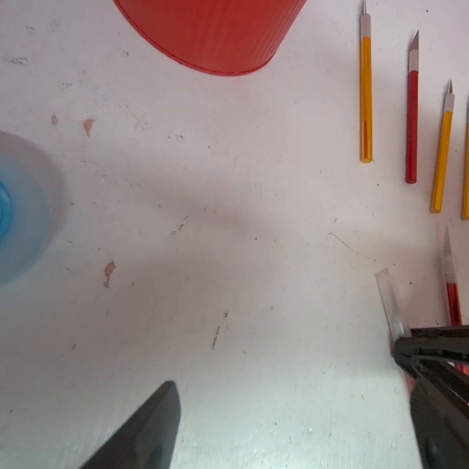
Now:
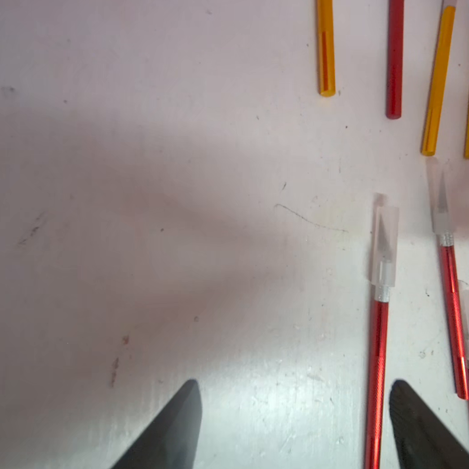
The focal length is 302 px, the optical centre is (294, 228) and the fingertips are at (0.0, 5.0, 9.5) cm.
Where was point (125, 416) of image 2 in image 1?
[220, 374]
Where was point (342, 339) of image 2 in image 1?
[372, 345]
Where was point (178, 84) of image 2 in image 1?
[273, 144]
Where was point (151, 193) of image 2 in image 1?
[251, 213]
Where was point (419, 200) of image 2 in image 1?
[430, 245]
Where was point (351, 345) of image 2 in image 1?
[378, 352]
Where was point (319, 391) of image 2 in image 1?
[354, 387]
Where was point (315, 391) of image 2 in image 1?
[351, 387]
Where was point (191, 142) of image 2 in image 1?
[278, 182]
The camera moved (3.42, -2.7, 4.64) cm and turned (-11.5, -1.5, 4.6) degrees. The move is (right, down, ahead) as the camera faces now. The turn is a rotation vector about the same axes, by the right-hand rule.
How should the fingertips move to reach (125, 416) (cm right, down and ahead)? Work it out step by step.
In image 1: (220, 374)
Lens distortion: small
Corrected for the turn = (220, 374) rotated by (11.5, 1.5, -4.6) degrees = (242, 309)
Disparity in x = 242 − 125 = 117 px
Pixels from centre = 242 − 294 = -52 px
Depth = (focal length × move right − pixels from centre × move ahead) / disparity = (302 × 3.42 − (-52) × 4.64) / 117 = (1032.84 − (-241.28)) / 117 = 1274.12 / 117 = 10.9 cm
Right of the camera ≈ -6.1 cm
Down from the camera ≈ 6.4 cm
From the fingertips = (right, down, depth) − fingertips = (-6.1, 6.4, 10.9) − (0.0, 5.0, 9.5) = (-6.1, 1.4, 1.4) cm
Between the fingers? no
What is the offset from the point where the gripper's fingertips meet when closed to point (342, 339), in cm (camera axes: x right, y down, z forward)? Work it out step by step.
In image 1: (372, 345)
Lens distortion: small
Corrected for the turn = (372, 345) rotated by (11.5, 1.5, -4.6) degrees = (383, 274)
Disparity in y = 274 − 339 = -65 px
Pixels from centre = 274 − 228 = 46 px
Depth = (focal length × move down − pixels from centre × move ahead) / disparity = (302 × (-2.7) − 46 × 4.64) / (-65) = (-815.4 − 213.44) / (-65) = -1028.84 / (-65) = 15.8 cm
Right of the camera ≈ 2.5 cm
Down from the camera ≈ 5.4 cm
From the fingertips = (right, down, depth) − fingertips = (2.5, 5.4, 15.8) − (0.0, 5.0, 9.5) = (2.5, 0.4, 6.3) cm
Between the fingers? no
